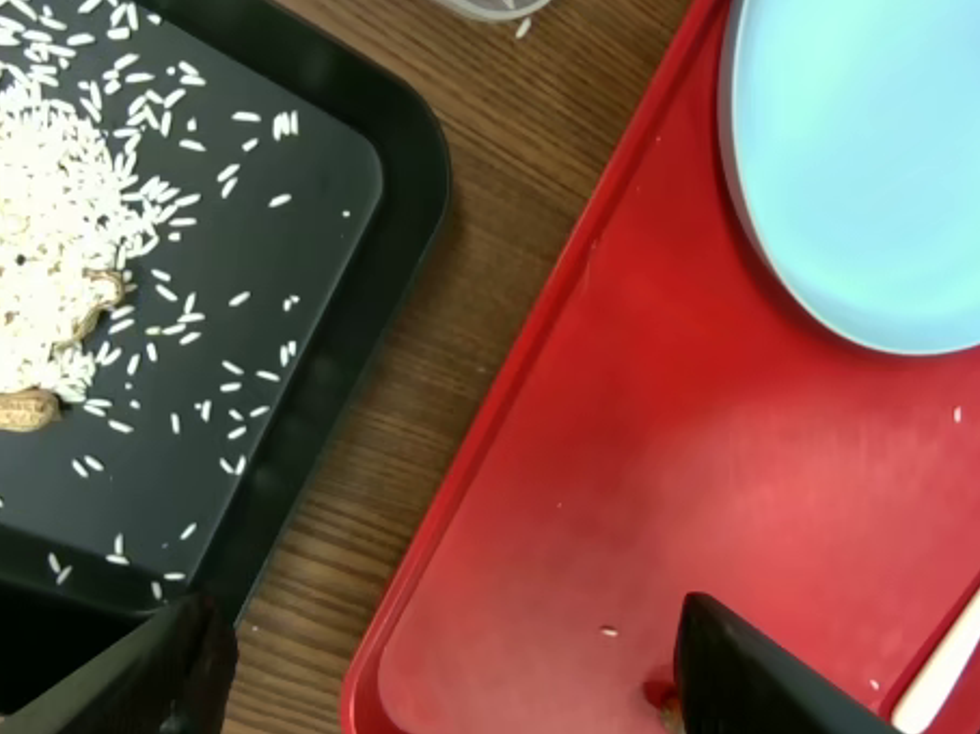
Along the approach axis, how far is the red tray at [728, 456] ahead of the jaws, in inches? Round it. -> About 6 in along the axis.
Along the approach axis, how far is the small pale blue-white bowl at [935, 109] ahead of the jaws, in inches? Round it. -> About 7 in along the axis.
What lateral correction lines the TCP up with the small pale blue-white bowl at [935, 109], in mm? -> Roughly 168 mm right for the small pale blue-white bowl at [935, 109].
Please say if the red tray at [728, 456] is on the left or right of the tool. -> Right, judging by the image.
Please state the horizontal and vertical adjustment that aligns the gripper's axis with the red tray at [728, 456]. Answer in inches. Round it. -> In the end effector's frame, pointing the fingers straight at the red tray at [728, 456] calls for a shift of 4 in right and 3 in down.
